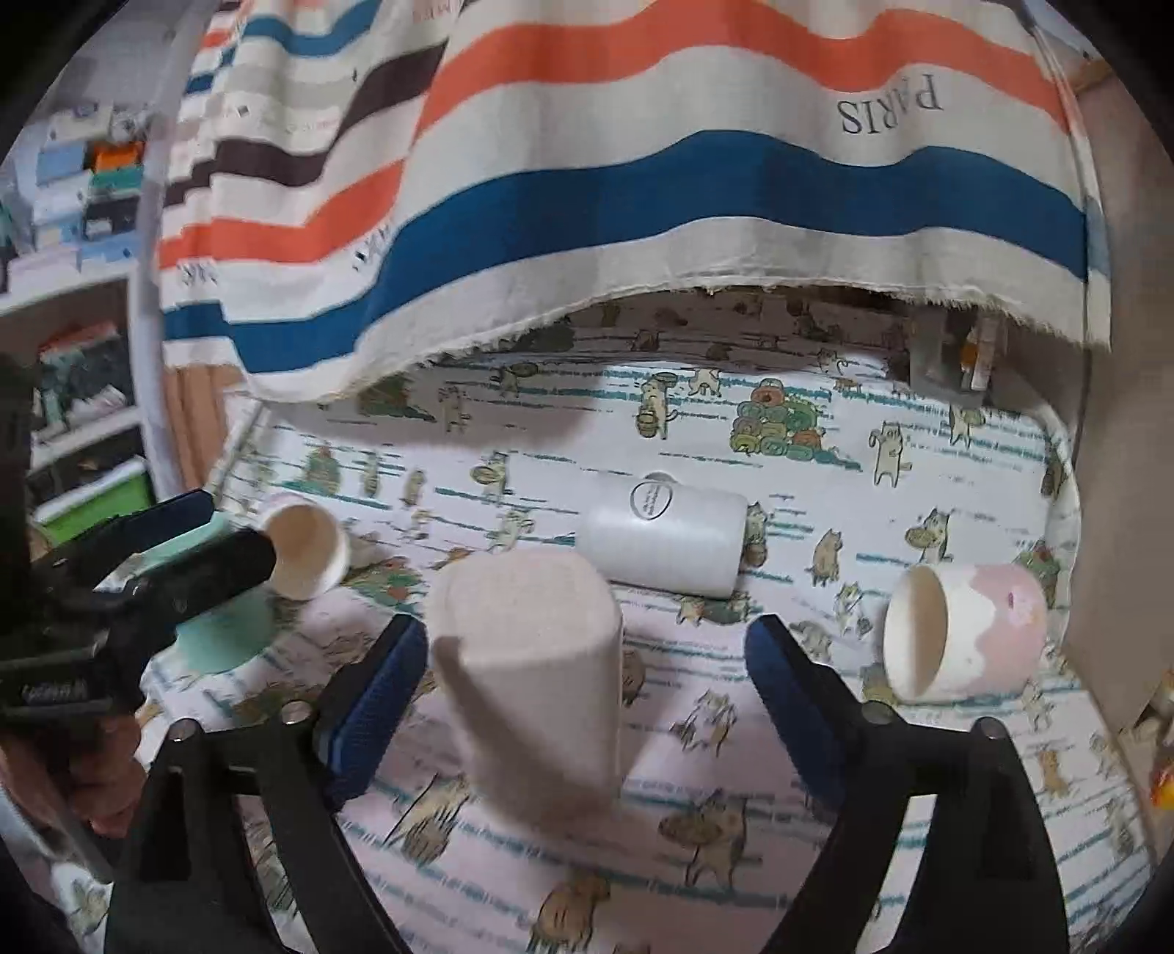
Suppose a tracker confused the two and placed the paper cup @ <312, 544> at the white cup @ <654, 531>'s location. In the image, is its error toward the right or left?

right

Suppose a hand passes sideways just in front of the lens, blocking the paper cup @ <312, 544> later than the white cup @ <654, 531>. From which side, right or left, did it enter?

right

